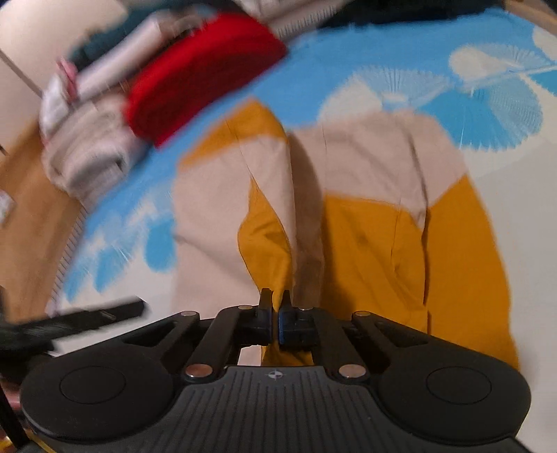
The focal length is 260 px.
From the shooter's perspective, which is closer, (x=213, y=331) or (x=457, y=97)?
(x=213, y=331)

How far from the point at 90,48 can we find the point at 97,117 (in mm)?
351

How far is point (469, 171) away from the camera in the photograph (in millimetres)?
250

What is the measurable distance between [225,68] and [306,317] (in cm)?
81.2

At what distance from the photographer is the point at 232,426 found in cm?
3.9

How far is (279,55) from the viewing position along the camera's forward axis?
0.693 meters

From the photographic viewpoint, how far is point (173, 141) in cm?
85.3

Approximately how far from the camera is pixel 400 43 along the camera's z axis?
472 millimetres

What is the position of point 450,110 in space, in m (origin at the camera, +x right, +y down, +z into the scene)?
(0.267, -0.190, 0.305)

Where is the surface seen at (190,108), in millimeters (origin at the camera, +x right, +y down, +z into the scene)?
(-298, -430, 788)

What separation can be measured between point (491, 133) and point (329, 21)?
815 mm

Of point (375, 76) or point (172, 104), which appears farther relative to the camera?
point (172, 104)

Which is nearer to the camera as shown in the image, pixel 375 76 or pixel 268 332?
pixel 268 332

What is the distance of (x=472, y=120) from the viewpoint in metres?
0.275

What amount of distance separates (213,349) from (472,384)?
0.229 feet

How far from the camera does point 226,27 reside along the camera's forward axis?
647 mm

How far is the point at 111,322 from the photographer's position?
172mm
